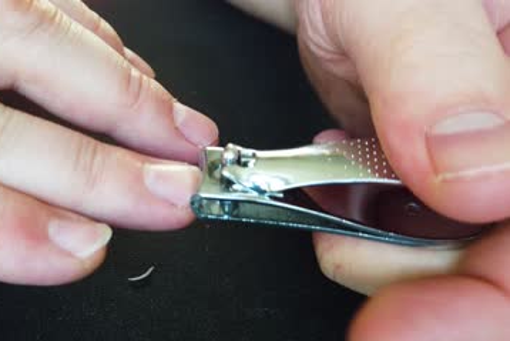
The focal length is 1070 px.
* **distance camera to the metal nail clipper at 322,193 (millimetres):** 223
* **est. distance the metal nail clipper at 322,193 to the point at 279,161 (millimetres):** 11
* **distance from camera to the point at 254,40 (millimetres):** 315
* **camera-nearest of the point at 279,161 and the point at 165,19:** point at 279,161
* **distance from camera to the point at 60,77 (millimetres):** 251
* **distance between the point at 254,40 and the point at 165,19 (millimetres):** 28
